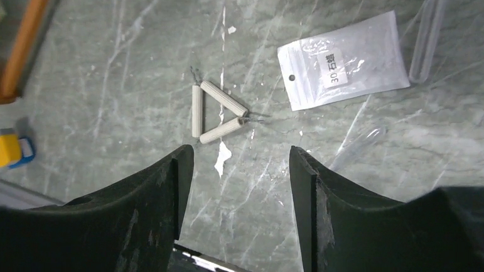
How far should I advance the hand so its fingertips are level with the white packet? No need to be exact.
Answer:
10 cm
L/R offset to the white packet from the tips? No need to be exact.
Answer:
Right 8 cm
